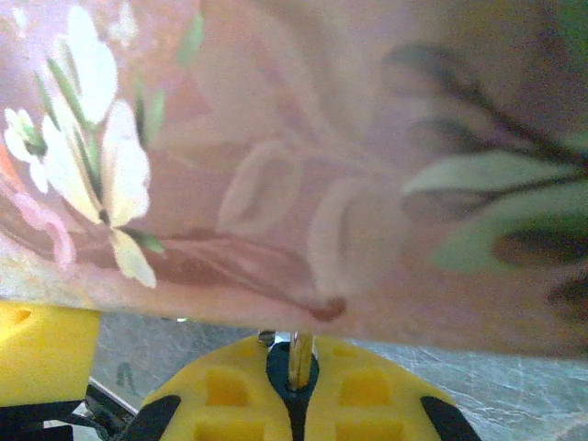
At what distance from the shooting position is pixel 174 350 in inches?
9.59

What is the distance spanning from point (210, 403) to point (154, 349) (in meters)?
0.23

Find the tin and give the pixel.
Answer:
(322,165)

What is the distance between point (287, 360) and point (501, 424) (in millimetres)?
101

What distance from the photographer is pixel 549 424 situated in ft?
0.39

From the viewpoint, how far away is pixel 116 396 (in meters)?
0.35

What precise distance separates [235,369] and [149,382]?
10.48 inches

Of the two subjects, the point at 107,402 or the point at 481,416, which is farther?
the point at 107,402

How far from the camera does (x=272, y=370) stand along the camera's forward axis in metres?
0.07

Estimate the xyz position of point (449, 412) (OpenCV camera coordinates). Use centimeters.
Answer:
(2.5, 3.2, 5.8)

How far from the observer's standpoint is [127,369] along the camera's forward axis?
308 millimetres

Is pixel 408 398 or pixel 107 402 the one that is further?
pixel 107 402

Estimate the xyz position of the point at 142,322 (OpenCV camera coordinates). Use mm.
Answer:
(-110, 75, 254)

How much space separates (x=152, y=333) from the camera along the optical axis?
0.25 meters

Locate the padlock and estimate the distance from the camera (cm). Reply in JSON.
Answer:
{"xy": [299, 349], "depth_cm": 6.9}

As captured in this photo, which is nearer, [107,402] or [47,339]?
[47,339]

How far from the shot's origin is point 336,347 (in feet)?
0.27

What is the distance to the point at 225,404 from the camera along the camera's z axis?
2.63 inches

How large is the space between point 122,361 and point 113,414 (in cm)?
9.8
